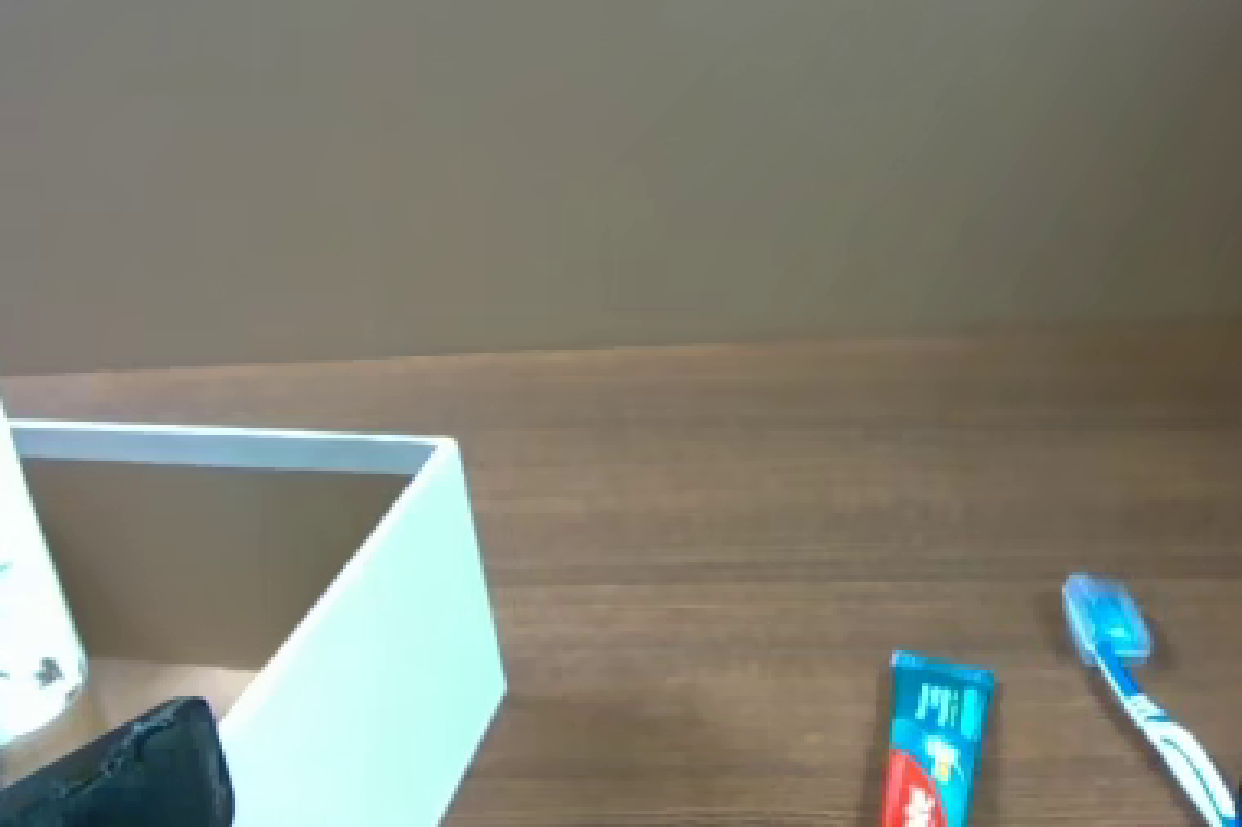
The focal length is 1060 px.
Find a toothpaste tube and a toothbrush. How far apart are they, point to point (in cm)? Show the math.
Toothpaste tube: pixel (942, 691), depth ~ 34.8 cm
Toothbrush: pixel (1109, 629), depth ~ 37.2 cm
Gap across the image ~ 6.4 cm
Depth gap = 37.2 - 34.8 = 2.4 cm
Distance = sqrt(gap across the image**2 + depth gap**2) = sqrt(6.4**2 + 2.4**2) = 6.8 cm
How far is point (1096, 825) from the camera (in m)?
0.310
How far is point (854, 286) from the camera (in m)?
0.622
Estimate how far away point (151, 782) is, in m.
0.082
